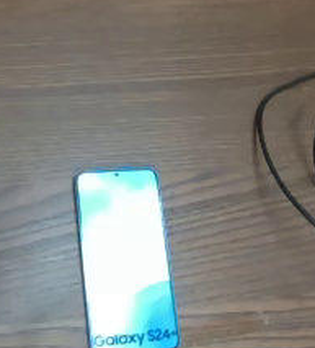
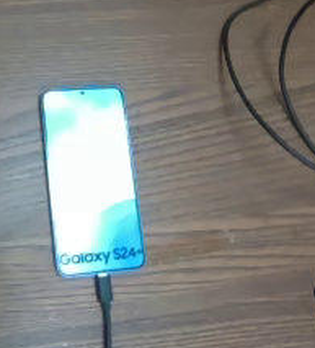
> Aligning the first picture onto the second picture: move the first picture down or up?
up
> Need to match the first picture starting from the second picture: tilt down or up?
up
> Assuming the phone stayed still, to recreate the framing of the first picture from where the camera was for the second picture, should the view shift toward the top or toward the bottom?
toward the top
